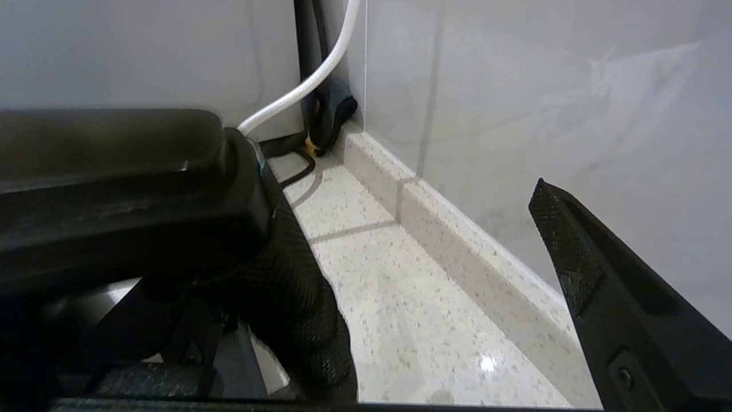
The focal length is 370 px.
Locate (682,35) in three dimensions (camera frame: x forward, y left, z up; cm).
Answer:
(13.1, -11.2, 6.2)

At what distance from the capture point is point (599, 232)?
89 mm

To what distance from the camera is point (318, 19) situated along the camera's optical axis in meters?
0.326

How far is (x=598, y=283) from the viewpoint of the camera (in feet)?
0.267

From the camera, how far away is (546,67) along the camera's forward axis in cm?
17.6

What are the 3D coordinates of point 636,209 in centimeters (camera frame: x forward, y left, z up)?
(16.0, -11.7, 0.0)

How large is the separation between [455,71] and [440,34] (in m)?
0.025

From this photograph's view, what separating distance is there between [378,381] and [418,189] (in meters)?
0.135

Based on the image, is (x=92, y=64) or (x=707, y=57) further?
(x=92, y=64)

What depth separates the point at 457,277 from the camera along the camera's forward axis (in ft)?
0.851

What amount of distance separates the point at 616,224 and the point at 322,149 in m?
0.266

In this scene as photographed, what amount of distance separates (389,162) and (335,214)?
6.3 cm

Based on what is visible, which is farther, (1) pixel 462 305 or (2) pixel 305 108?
(2) pixel 305 108

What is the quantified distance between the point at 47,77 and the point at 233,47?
0.130 meters

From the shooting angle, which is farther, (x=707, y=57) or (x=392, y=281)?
(x=392, y=281)

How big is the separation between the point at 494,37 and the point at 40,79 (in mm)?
302

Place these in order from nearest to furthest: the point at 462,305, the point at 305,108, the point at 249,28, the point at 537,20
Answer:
the point at 537,20 < the point at 462,305 < the point at 249,28 < the point at 305,108

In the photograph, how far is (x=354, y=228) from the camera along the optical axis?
0.985 feet

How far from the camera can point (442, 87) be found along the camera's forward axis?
23.8 cm

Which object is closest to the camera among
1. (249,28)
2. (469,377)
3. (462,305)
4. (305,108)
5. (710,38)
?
(710,38)

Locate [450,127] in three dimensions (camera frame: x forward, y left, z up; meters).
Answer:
(0.241, -0.054, 0.053)

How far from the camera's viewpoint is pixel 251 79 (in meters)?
0.332

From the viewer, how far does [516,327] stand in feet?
0.733
